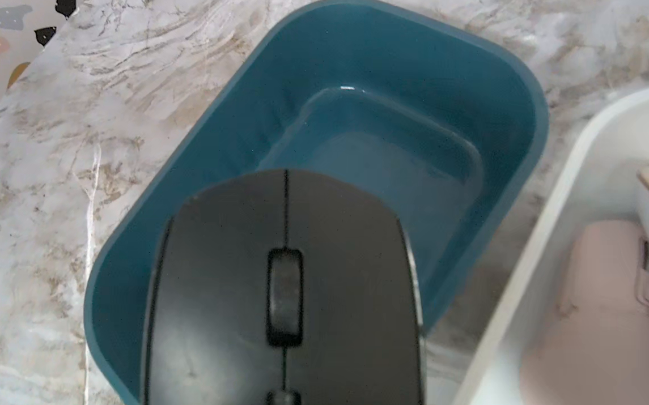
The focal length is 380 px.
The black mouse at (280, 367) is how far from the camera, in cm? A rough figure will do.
6 cm
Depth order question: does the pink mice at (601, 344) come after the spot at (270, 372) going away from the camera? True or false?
True
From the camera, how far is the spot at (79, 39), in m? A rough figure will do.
0.38 m
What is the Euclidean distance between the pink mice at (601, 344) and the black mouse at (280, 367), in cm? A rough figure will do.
17 cm
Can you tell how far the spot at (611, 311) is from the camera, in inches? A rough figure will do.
7 in
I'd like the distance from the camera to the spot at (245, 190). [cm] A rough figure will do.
7 cm
